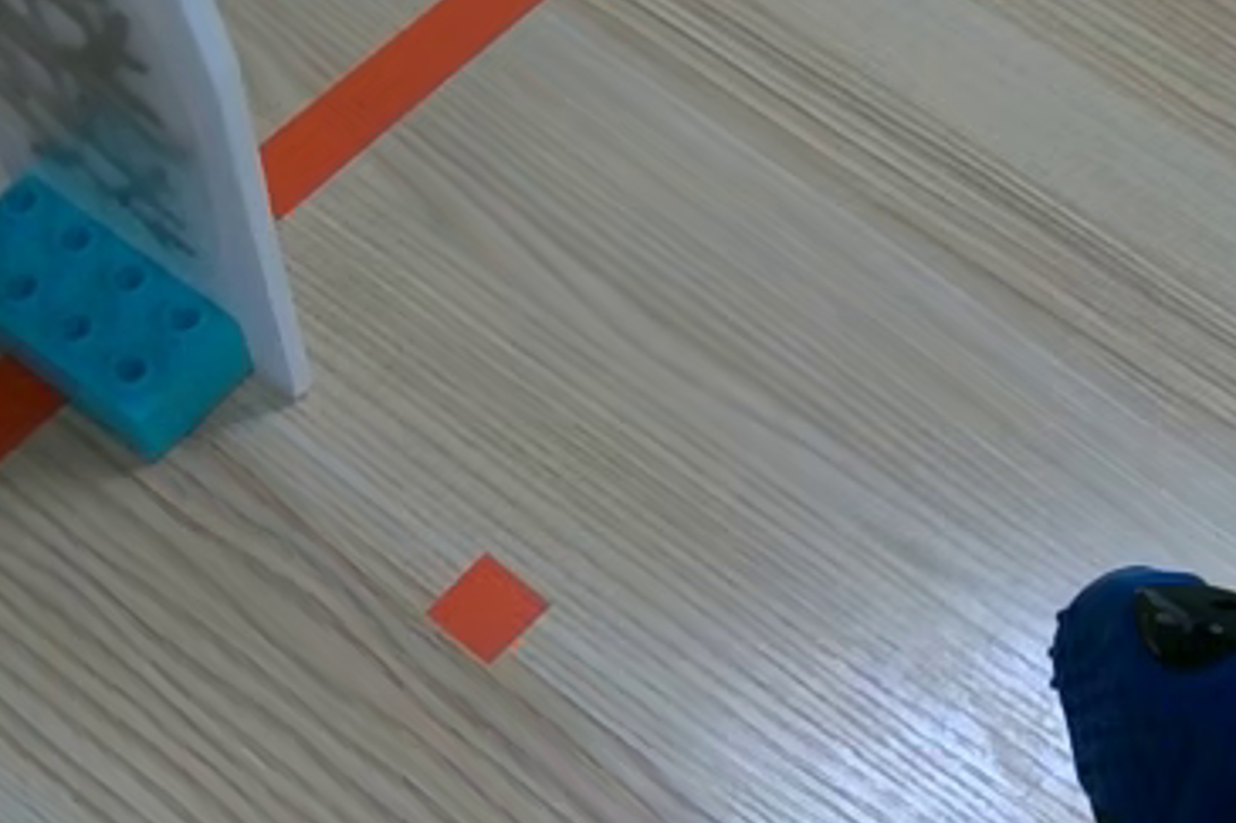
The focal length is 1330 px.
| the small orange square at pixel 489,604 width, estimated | 0.8 inches |
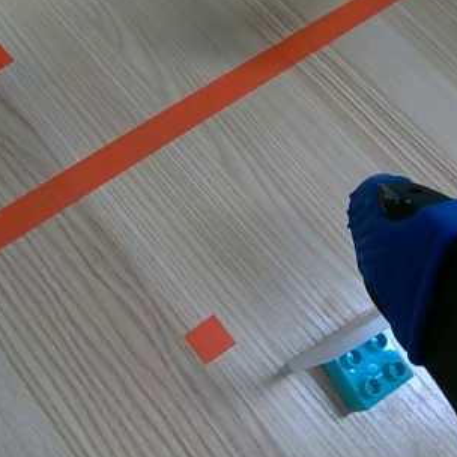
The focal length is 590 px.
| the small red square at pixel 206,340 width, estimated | 0.8 inches |
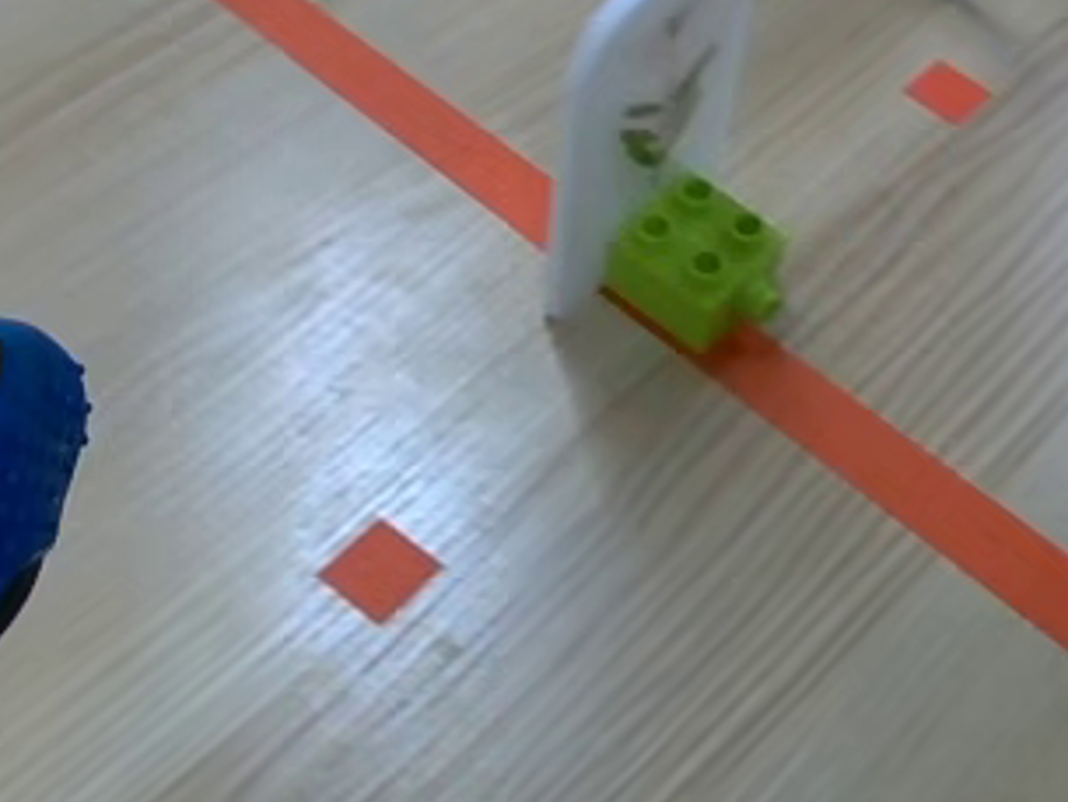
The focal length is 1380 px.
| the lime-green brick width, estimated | 1.7 inches |
